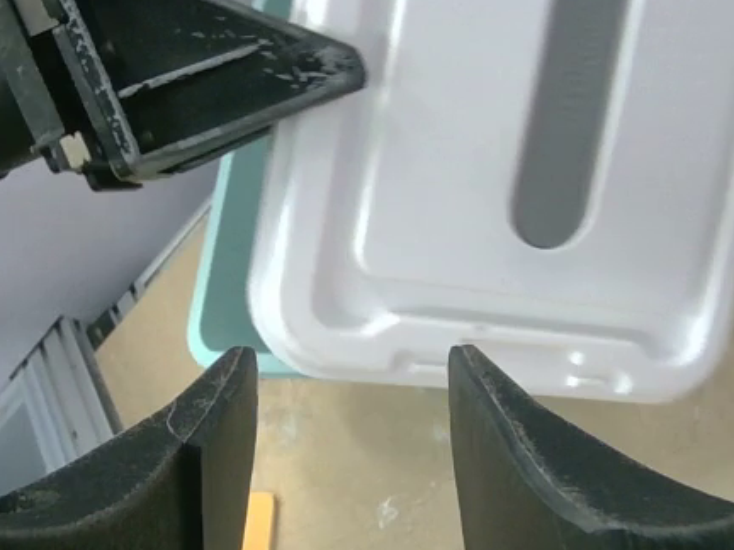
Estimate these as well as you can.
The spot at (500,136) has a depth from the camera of 270 millimeters.
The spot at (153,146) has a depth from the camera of 234 millimeters.
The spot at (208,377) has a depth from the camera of 120 millimeters.
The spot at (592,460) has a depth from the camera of 87 millimeters.
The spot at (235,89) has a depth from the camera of 237 millimeters.
